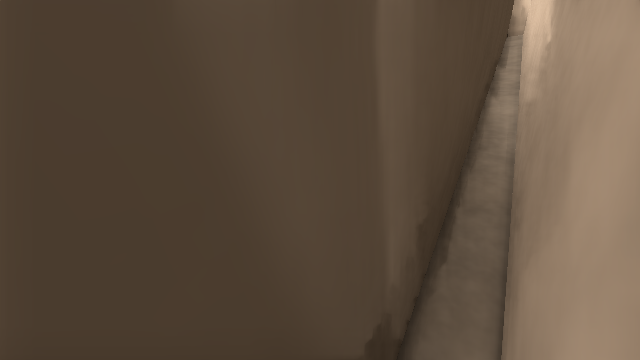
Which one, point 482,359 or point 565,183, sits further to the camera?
point 482,359

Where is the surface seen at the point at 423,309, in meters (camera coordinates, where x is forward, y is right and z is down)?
(0.667, 0.286, 0.357)

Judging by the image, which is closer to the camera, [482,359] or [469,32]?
[482,359]

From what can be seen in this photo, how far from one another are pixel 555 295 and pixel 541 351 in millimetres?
80

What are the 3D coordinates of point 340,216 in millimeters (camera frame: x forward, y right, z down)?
(204, 17, 31)

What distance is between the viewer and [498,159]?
3.858ft

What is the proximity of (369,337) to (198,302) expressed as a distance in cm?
32.3

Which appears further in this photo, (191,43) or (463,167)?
(463,167)

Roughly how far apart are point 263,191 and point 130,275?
6.2 cm

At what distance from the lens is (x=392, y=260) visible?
1.240 feet

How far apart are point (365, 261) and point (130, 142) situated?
9.91 inches

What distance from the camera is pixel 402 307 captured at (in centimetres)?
52.6

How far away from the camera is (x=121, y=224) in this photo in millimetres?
78

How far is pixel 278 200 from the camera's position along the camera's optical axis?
0.137m

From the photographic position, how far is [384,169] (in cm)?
27.2

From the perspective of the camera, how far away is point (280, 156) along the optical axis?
5.20 inches

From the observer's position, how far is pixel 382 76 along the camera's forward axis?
22.3cm

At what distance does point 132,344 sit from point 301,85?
0.135 m

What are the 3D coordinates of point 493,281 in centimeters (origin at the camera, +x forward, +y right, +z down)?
(69.6, 50.0, 29.2)

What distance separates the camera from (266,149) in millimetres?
123

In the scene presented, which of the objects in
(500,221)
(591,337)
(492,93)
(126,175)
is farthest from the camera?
(492,93)

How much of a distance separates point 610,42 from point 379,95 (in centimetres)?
36.8

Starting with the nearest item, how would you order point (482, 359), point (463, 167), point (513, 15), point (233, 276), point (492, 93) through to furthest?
point (233, 276) < point (482, 359) < point (463, 167) < point (492, 93) < point (513, 15)
